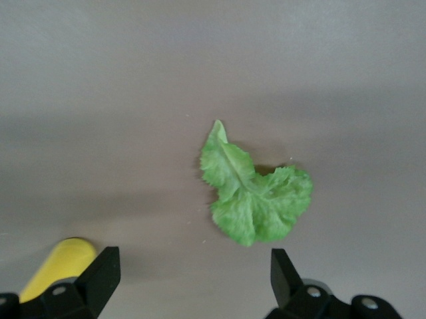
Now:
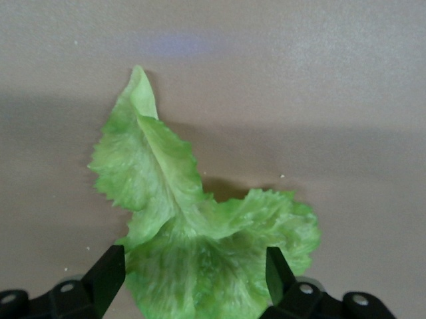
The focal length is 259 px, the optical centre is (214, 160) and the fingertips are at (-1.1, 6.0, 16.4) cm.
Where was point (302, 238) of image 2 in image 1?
[303, 187]
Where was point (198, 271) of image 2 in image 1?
[254, 213]
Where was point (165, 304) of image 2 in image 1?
[241, 230]
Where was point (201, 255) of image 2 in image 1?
[254, 205]
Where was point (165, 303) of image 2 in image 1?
[240, 230]
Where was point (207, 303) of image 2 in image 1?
[260, 229]
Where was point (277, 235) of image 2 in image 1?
[290, 188]
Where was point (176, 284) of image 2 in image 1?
[244, 220]
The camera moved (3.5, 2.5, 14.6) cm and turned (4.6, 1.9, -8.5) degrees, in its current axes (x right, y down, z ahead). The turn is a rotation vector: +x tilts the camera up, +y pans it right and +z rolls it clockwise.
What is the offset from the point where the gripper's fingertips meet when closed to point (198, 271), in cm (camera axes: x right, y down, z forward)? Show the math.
Same point in image 1: (254, 213)
Lens distortion: small
Corrected for the turn = (254, 213) rotated by (-4.6, -1.9, 8.5) degrees = (236, 240)
Disparity in x = 236 - 198 = 38 px
Pixels from centre = 236 - 214 = 22 px
Depth = (focal length * move right - pixels from centre * move ahead) / disparity = (259 * 3.5 - 22 * 14.6) / 38 = (906.5 - 321.2) / 38 = 585.3 / 38 = 15.4 cm
Right of the camera = (x - centre x) * depth / focal length = (198 - 214) * 15.4 / 259 = -1.0 cm
Down from the camera = (y - centre y) * depth / focal length = (271 - 160) * 15.4 / 259 = 6.6 cm
From the fingertips = (right, down, depth) - fingertips = (-1.0, 6.6, 15.4) - (-1.1, 6.0, 16.4) = (0.1, 0.6, -1.0) cm
Between the fingers? yes
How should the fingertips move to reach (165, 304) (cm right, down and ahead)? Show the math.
Same point in image 1: (241, 230)
Lens distortion: small
Corrected for the turn = (241, 230) rotated by (-4.6, -1.9, 8.5) degrees = (221, 255)
Disparity in x = 221 - 165 = 56 px
Pixels from centre = 221 - 214 = 7 px
Depth = (focal length * move right - pixels from centre * move ahead) / disparity = (259 * 3.5 - 7 * 14.6) / 56 = (906.5 - 102.2) / 56 = 804.3 / 56 = 14.4 cm
Right of the camera = (x - centre x) * depth / focal length = (165 - 214) * 14.4 / 259 = -2.7 cm
Down from the camera = (y - centre y) * depth / focal length = (304 - 160) * 14.4 / 259 = 8.0 cm
From the fingertips = (right, down, depth) - fingertips = (-2.7, 8.0, 14.4) - (-1.1, 6.0, 16.4) = (-1.6, 2.0, -2.0) cm
Between the fingers? no
